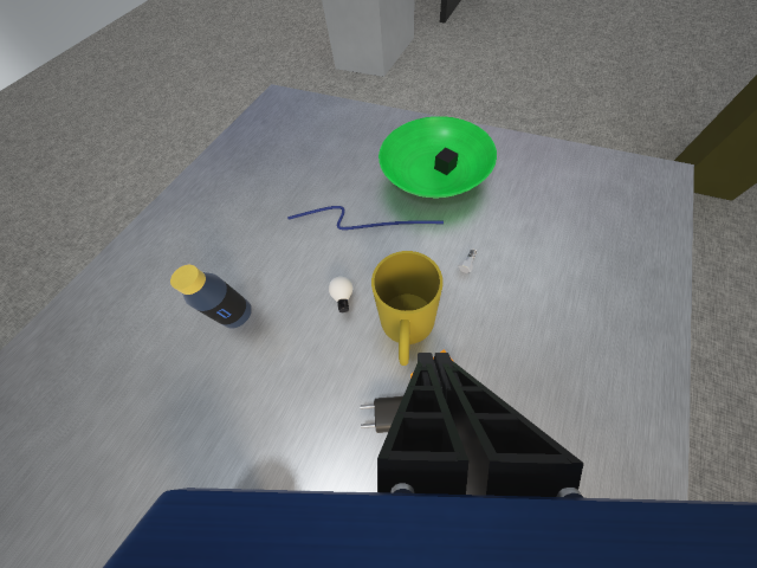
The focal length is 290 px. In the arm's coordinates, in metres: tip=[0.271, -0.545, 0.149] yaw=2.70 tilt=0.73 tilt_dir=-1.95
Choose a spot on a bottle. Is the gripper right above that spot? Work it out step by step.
Bottle: at (211, 296)
Spot straight below the gripper: (418, 408)
Offset right in the picture ~ -0.229 m
Offset up in the picture ~ 0.110 m
Picture right, in the arm's axes = (cos(yaw), sin(yaw)) = (cos(2.70), sin(2.70)) = (-0.904, 0.427)
Picture up, in the arm's axes = (-sin(yaw), cos(yaw)) = (-0.427, -0.904)
Move = offset right * picture right + offset up * picture up = -0.229 * (-0.904, 0.427) + 0.110 * (-0.427, -0.904) = (0.160, -0.197) m
Goal = tip + move = (0.271, -0.545) + (0.160, -0.197) = (0.431, -0.742) m
Distance to move = sqrt(0.160**2 + (-0.197)**2) = 0.254 m
Lined up (within 0.02 m)? 0.254 >= 0.02, so no
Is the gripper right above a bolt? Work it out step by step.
Bolt: at (467, 264)
Spot straight below the gripper: (418, 408)
Offset right in the picture ~ 0.073 m
Offset up in the picture ~ 0.175 m
Picture right, in the arm's axes = (cos(yaw), sin(yaw)) = (cos(2.70), sin(2.70)) = (-0.904, 0.427)
Picture up, in the arm's axes = (-sin(yaw), cos(yaw)) = (-0.427, -0.904)
Move = offset right * picture right + offset up * picture up = 0.073 * (-0.904, 0.427) + 0.175 * (-0.427, -0.904) = (-0.141, -0.127) m
Goal = tip + move = (0.271, -0.545) + (-0.141, -0.127) = (0.130, -0.672) m
Distance to move = sqrt((-0.141)**2 + (-0.127)**2) = 0.190 m
Lined up (within 0.02 m)? 0.190 >= 0.02, so no
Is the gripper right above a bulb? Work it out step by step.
Bulb: at (341, 292)
Spot straight below the gripper: (418, 408)
Offset right in the picture ~ -0.093 m
Offset up in the picture ~ 0.133 m
Picture right, in the arm's axes = (cos(yaw), sin(yaw)) = (cos(2.70), sin(2.70)) = (-0.904, 0.427)
Picture up, in the arm's axes = (-sin(yaw), cos(yaw)) = (-0.427, -0.904)
Move = offset right * picture right + offset up * picture up = -0.093 * (-0.904, 0.427) + 0.133 * (-0.427, -0.904) = (0.027, -0.160) m
Goal = tip + move = (0.271, -0.545) + (0.027, -0.160) = (0.298, -0.705) m
Distance to move = sqrt(0.027**2 + (-0.160)**2) = 0.162 m
Lined up (within 0.02 m)? 0.162 >= 0.02, so no
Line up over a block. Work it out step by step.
Block: at (446, 161)
Spot straight below the gripper: (418, 408)
Offset right in the picture ~ 0.061 m
Offset up in the picture ~ 0.356 m
Picture right, in the arm's axes = (cos(yaw), sin(yaw)) = (cos(2.70), sin(2.70)) = (-0.904, 0.427)
Picture up, in the arm's axes = (-sin(yaw), cos(yaw)) = (-0.427, -0.904)
Move = offset right * picture right + offset up * picture up = 0.061 * (-0.904, 0.427) + 0.356 * (-0.427, -0.904) = (-0.207, -0.296) m
Goal = tip + move = (0.271, -0.545) + (-0.207, -0.296) = (0.064, -0.841) m
Distance to move = sqrt((-0.207)**2 + (-0.296)**2) = 0.361 m
Lined up before the move (within 0.02 m)? 0.361 >= 0.02, so no
